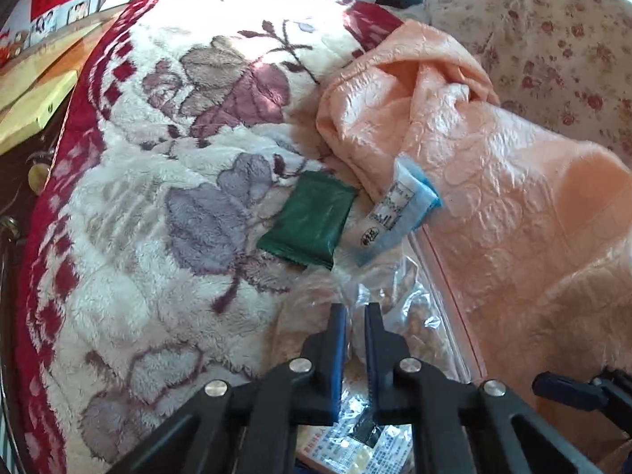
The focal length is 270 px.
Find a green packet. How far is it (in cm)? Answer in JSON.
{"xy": [308, 220], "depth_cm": 20.0}
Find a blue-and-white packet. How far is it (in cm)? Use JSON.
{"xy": [397, 211], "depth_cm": 18.4}
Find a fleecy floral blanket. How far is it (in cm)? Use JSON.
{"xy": [147, 211], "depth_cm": 15.9}
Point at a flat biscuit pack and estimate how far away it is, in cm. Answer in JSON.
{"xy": [353, 465], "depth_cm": 9.7}
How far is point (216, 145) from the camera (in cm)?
21.9
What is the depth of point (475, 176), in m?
0.178
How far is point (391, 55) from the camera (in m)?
0.244
